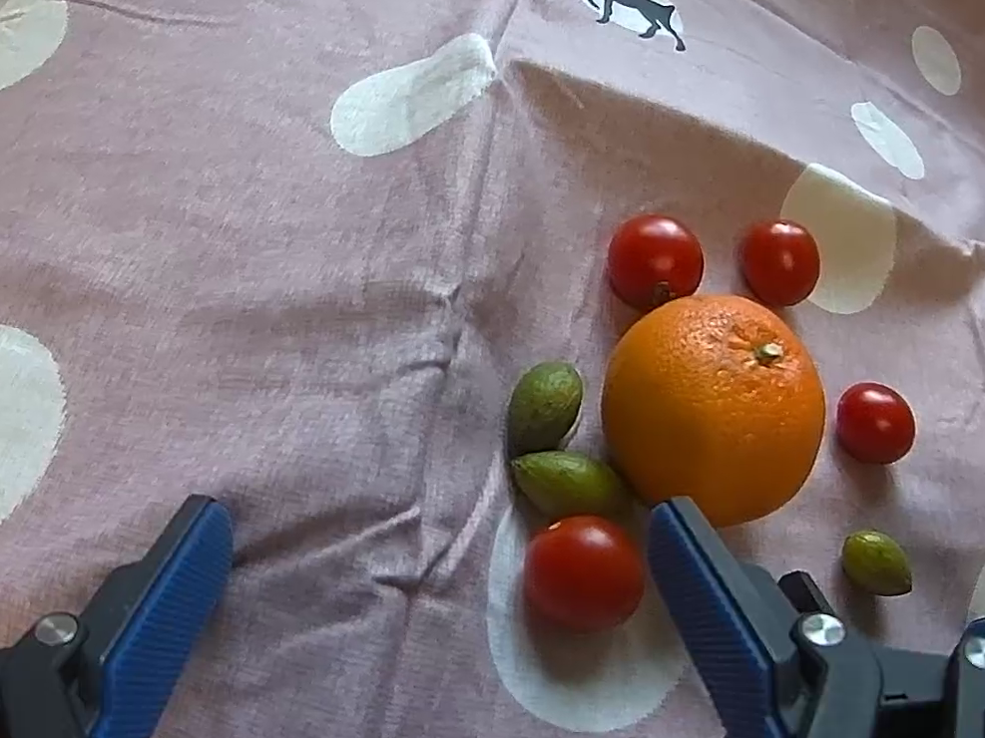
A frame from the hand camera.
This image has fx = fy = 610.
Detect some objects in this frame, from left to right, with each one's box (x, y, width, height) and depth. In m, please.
1. small green fruit: [506, 361, 77, 97], 0.153 m
2. small green fruit: [511, 451, 117, 70], 0.143 m
3. red cherry tomato: [523, 516, 123, 116], 0.125 m
4. orange fruit: [602, 295, 224, 232], 0.128 m
5. red cherry tomato: [607, 214, 97, 96], 0.178 m
6. red cherry tomato: [739, 220, 81, 86], 0.195 m
7. red cherry tomato: [835, 382, 80, 83], 0.168 m
8. small green fruit: [841, 530, 71, 67], 0.146 m

